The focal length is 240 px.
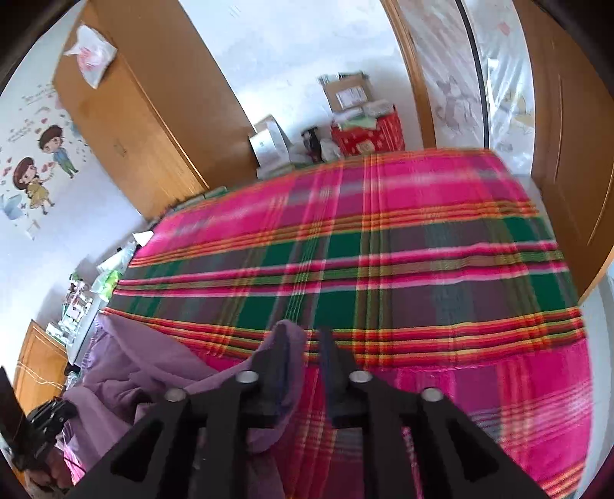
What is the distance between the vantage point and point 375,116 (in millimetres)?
803

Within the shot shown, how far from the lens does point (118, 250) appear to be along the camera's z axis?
4.019ft

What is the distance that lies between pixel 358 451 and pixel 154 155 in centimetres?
128.1

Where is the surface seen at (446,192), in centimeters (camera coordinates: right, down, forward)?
(16.8, -9.2, 23.3)

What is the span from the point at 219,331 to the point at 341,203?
8.31 inches

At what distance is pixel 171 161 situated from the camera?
2.945ft

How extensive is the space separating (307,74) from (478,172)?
1.109 m

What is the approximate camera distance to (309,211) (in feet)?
0.995

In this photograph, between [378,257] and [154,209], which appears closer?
[378,257]

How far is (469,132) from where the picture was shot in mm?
1009

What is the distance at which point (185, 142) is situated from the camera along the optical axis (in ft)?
2.809

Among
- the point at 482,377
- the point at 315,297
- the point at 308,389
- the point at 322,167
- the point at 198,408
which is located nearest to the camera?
the point at 198,408

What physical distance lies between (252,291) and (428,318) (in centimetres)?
17.6

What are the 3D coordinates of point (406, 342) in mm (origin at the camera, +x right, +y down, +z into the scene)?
(74, 54, 154)

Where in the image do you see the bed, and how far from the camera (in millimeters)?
(422, 269), 187 millimeters

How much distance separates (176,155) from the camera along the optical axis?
0.864 m

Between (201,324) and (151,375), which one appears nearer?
(151,375)

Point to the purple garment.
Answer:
(292, 384)

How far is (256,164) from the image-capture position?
1.300 metres
